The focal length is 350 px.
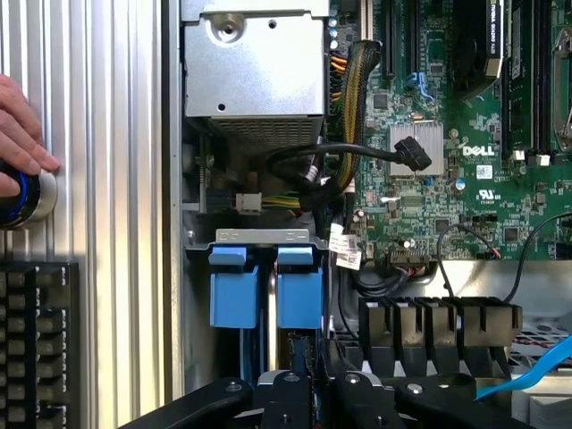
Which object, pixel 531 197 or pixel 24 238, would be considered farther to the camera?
pixel 24 238

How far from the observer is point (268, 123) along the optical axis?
0.168 m

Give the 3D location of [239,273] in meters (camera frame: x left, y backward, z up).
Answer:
(0.022, -0.168, -0.026)

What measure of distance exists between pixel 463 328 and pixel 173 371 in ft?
0.588

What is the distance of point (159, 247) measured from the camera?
33.1 cm

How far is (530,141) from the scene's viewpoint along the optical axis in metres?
0.269

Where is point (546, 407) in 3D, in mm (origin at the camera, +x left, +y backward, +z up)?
(-153, -204, -111)

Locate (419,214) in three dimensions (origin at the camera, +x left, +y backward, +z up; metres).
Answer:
(-0.115, -0.299, 0.003)

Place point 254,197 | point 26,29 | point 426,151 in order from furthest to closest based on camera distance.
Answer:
point 26,29 → point 426,151 → point 254,197

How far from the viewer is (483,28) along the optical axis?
232 millimetres

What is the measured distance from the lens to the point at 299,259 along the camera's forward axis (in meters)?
0.162

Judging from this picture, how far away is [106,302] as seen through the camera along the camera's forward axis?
332 mm

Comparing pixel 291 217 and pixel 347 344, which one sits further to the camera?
pixel 291 217

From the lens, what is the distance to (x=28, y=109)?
311 mm

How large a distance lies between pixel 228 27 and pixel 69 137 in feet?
0.828

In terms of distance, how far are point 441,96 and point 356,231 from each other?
0.136m

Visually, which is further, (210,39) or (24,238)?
(24,238)

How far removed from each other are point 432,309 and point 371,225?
0.093 meters

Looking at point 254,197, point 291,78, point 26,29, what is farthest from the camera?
point 26,29

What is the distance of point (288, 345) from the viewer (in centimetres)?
17.3

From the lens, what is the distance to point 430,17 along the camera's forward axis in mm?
297

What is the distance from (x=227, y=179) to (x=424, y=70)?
0.671 feet

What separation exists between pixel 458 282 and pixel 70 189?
1.224 feet
